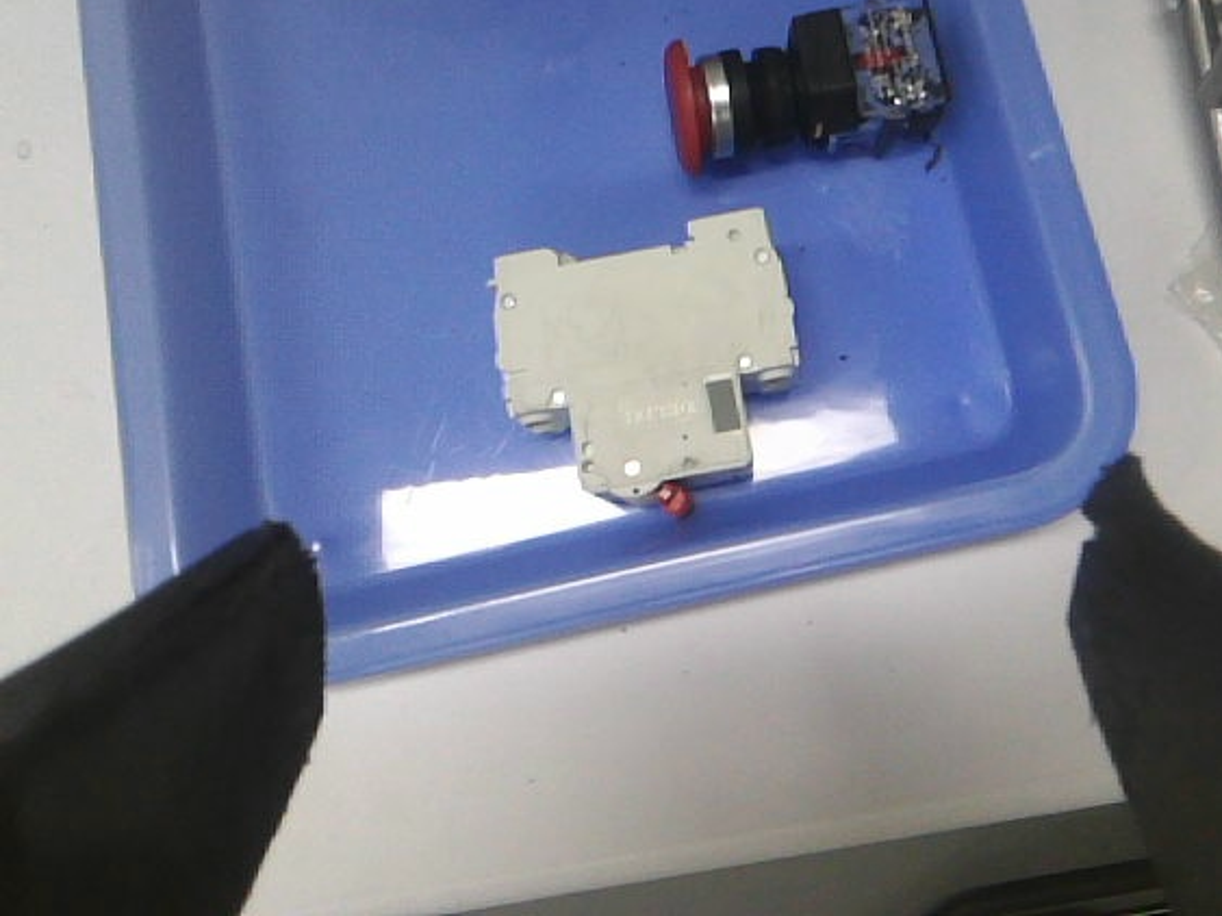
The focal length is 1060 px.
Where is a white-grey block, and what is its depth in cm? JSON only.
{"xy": [641, 363], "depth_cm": 27.0}
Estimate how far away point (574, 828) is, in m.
0.283
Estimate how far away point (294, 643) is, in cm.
9.4
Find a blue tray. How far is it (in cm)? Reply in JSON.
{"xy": [263, 200], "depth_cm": 32.4}
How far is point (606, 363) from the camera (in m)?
0.271
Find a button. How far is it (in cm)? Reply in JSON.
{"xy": [804, 81], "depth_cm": 29.1}
